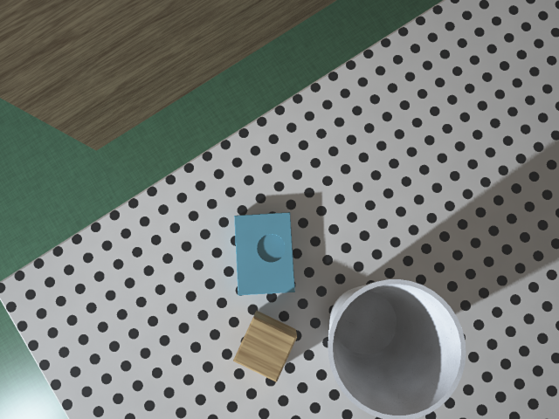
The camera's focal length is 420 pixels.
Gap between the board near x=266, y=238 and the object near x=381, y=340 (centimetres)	3
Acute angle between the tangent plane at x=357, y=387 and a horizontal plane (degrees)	83
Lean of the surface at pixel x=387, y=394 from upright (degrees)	7
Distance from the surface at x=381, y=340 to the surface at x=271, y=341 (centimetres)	10
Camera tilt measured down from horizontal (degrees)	84
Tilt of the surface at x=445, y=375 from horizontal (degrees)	83
